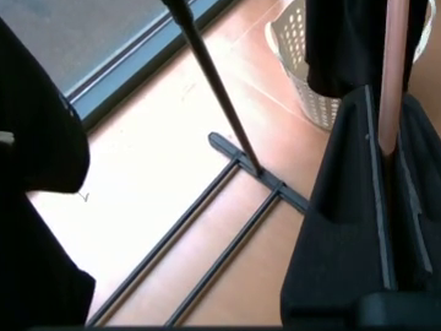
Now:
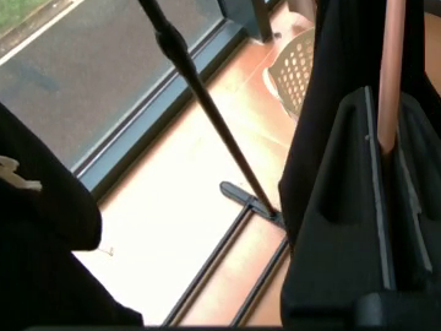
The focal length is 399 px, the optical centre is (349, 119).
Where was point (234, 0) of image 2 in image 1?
out of view
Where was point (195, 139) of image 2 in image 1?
[188, 84]
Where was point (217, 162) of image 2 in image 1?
[208, 111]
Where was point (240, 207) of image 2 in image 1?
[227, 161]
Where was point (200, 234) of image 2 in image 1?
[184, 183]
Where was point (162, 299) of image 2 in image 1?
[139, 242]
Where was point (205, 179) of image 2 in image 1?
[193, 129]
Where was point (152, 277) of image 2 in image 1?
[131, 219]
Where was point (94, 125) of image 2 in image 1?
[84, 58]
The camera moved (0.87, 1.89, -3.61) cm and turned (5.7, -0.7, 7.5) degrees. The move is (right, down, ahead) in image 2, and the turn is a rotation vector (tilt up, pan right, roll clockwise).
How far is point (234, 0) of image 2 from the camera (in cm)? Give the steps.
Match in image 1: out of view, so can't triangulate
Depth by eye ≈ 148.0 cm
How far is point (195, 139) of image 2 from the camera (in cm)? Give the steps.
Match in image 1: (188, 84)
Lens distortion: small
Without the rotation = (188, 84) rotated by (-5.7, 0.7, -7.5) degrees = (193, 145)
Parallax in y = 145 - 139 = 6 px, too small to triangulate
Depth by eye ≈ 139.5 cm
